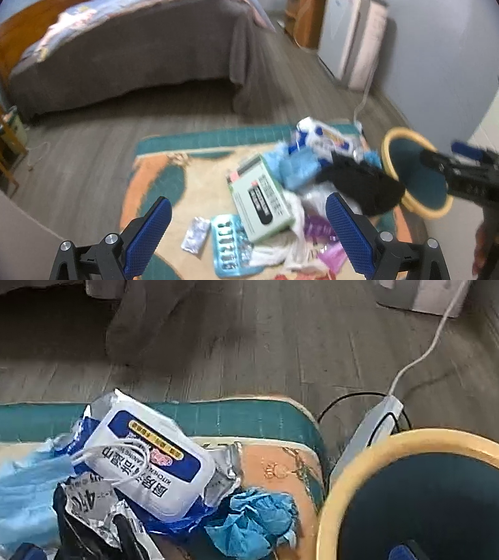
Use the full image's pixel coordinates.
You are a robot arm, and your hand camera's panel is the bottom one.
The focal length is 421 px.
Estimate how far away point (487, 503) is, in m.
0.346
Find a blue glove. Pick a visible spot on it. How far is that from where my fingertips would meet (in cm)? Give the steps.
Where the fingertips would meet: at (221, 549), depth ≈ 12.9 cm
Blue glove: at (251, 523), depth ≈ 27.7 cm
Forward = object depth − fingertip depth = 27.7 − 12.9 = 14.8 cm
Right of the fingertips ≈ 2.1 cm
Down from the fingertips ≈ 2.4 cm
Total distance = √(forward² + right² + down²) = √(14.8² + 2.1² + 2.4²) = 15.1 cm
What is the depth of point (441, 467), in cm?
34.5
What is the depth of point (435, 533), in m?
0.408
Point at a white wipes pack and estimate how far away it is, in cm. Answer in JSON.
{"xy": [150, 464], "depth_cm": 30.8}
